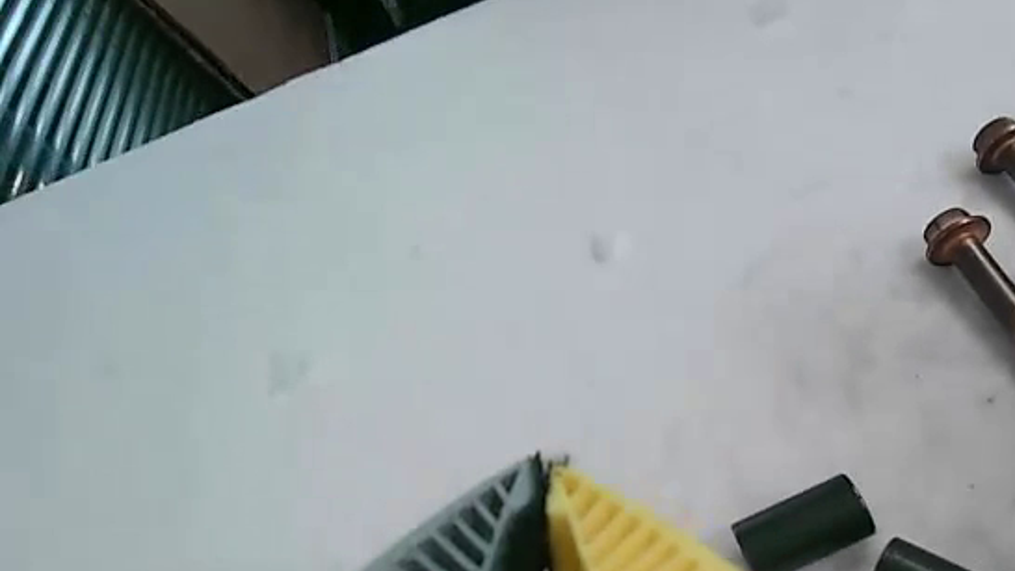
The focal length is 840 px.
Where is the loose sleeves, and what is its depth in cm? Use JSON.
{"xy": [800, 525], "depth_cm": 22.0}
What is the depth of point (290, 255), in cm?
38.3
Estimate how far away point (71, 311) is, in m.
0.41
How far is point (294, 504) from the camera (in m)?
0.29
